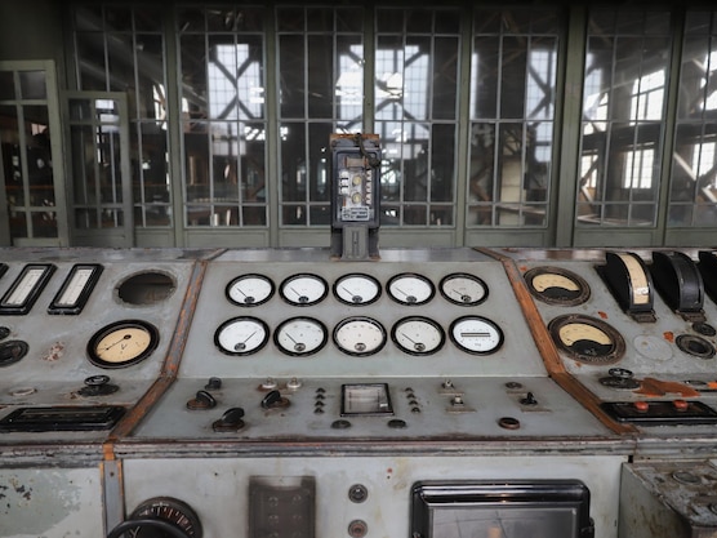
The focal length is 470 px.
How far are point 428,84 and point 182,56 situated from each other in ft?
8.94

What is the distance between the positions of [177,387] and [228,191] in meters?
4.22

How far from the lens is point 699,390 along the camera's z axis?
1.39m

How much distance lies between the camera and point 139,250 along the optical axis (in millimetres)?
2100

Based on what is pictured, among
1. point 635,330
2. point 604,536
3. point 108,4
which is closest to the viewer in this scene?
point 604,536

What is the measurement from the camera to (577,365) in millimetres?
1524

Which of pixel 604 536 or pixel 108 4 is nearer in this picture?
pixel 604 536

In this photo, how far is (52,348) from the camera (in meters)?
1.50

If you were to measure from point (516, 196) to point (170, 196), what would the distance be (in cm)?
393

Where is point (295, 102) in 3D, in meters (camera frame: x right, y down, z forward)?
(-0.70, -1.85, 5.26)

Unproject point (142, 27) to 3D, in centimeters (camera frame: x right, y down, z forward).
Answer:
(-234, -261, 510)

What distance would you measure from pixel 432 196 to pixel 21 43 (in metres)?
4.46

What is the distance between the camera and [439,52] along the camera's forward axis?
5294 millimetres

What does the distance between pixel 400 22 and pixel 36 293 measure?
4.81 meters

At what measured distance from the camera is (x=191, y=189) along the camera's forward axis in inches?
208

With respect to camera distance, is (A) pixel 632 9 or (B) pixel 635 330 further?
(A) pixel 632 9

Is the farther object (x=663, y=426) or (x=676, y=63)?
(x=676, y=63)

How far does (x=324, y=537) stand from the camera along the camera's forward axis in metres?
1.12

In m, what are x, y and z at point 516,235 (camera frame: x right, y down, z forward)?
(1.83, -0.39, 5.53)

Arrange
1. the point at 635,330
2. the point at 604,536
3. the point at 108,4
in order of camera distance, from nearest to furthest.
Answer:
the point at 604,536 < the point at 635,330 < the point at 108,4

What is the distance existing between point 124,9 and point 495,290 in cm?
536

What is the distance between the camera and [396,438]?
3.66ft

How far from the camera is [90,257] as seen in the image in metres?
1.94
